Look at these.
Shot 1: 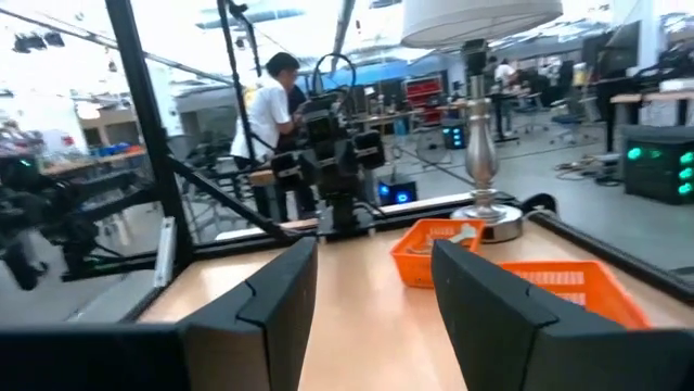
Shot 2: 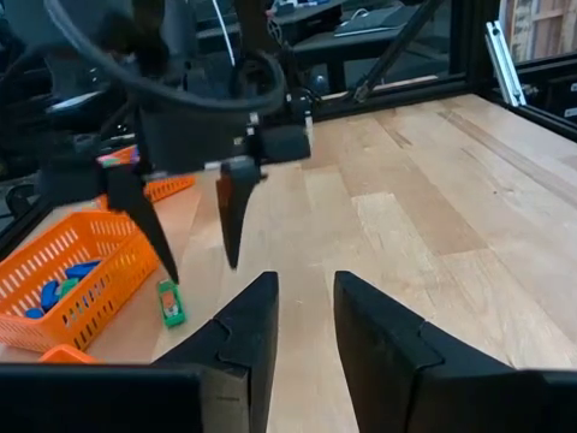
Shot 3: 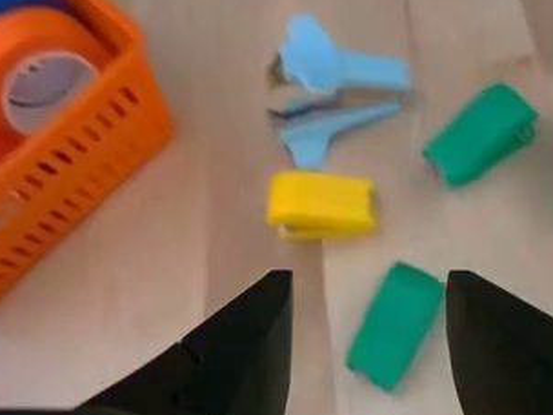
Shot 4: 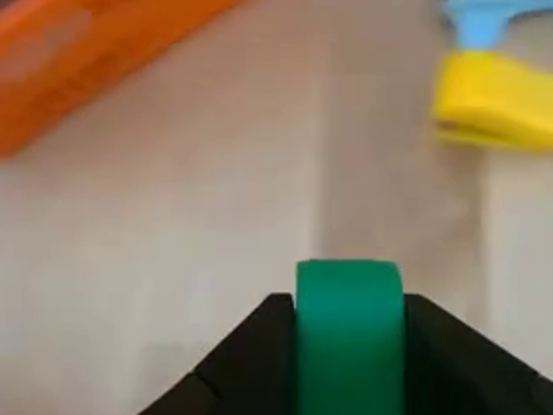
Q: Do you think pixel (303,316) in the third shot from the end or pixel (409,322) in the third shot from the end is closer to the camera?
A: pixel (409,322) in the third shot from the end
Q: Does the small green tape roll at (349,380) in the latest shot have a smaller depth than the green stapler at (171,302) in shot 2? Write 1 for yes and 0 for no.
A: 1
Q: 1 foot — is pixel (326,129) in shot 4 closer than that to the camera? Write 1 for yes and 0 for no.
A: 1
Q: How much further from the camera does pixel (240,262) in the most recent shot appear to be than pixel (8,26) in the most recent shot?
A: about 0.1 feet
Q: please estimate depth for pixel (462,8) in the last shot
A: about 0.6 feet
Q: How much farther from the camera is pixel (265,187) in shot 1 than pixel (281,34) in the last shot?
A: 6.3 feet
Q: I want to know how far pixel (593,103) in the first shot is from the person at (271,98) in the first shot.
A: about 10.0 feet
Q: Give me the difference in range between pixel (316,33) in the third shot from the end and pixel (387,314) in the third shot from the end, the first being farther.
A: about 4.1 feet
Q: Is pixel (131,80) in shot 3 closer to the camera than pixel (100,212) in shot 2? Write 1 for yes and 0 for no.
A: 1
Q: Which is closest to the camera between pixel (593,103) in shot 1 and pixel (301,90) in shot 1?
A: pixel (301,90) in shot 1
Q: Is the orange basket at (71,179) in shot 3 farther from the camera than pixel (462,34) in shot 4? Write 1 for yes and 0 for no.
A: 1
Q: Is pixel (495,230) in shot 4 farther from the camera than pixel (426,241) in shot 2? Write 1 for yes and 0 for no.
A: 0
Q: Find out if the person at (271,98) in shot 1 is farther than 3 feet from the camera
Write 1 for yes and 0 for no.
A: 1
